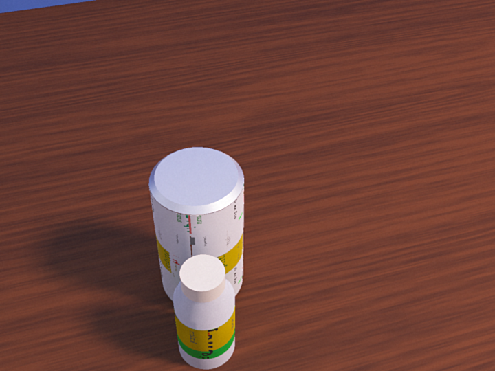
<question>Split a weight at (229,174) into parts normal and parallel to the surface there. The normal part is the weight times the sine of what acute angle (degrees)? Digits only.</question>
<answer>90</answer>
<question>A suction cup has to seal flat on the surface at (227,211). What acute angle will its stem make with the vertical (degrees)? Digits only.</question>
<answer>90</answer>
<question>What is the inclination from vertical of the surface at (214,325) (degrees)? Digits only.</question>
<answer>1</answer>
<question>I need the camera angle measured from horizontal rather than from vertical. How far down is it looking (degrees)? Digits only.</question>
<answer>45</answer>
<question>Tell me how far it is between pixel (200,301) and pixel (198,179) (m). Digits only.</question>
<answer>0.08</answer>
